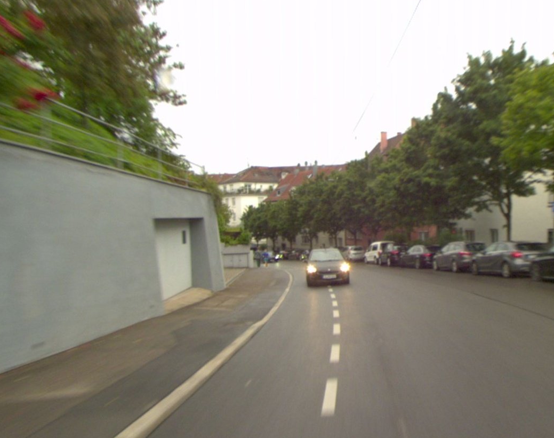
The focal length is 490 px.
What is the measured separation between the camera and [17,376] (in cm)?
660

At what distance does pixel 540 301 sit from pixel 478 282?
600 cm

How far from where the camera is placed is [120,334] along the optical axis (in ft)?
30.3

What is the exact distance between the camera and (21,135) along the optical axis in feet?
28.1

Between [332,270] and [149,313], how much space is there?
8972mm

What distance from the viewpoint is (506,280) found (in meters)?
16.6

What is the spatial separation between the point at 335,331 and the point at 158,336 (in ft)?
10.6

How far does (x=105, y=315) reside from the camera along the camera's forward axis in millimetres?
8784

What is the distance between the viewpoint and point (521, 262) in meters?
16.4

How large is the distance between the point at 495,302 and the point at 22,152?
9.82 m

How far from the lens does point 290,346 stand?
824 centimetres

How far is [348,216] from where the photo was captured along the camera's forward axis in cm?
5090

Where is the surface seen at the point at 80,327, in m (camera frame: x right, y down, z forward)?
(-2.89, 1.70, 8.07)

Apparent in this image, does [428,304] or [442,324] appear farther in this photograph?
[428,304]

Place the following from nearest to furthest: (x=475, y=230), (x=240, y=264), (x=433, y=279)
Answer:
(x=433, y=279), (x=475, y=230), (x=240, y=264)

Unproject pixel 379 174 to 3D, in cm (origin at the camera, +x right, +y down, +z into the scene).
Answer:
(1006, -414, 4525)

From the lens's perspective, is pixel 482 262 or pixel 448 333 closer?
pixel 448 333

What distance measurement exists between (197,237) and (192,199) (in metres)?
1.57

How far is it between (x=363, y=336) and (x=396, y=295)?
20.3ft

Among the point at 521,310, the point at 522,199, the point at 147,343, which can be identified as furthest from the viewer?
the point at 522,199

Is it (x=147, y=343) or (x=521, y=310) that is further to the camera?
(x=521, y=310)

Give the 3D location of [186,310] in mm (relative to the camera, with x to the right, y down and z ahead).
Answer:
(-2165, 2381, 13063)

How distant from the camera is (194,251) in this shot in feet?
53.2
